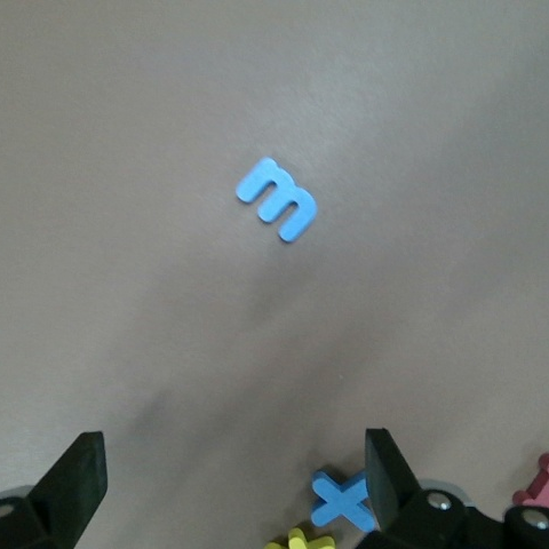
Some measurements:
- claw alignment to the small blue letter: Right by 1.2 centimeters / up by 10.2 centimeters
- lateral correction for the blue cross seen at (343,500): Right
- Image-frame vertical shift to point the gripper at the blue cross seen at (343,500): Down
- gripper advance to level with the blue cross seen at (343,500): 4.8 centimeters
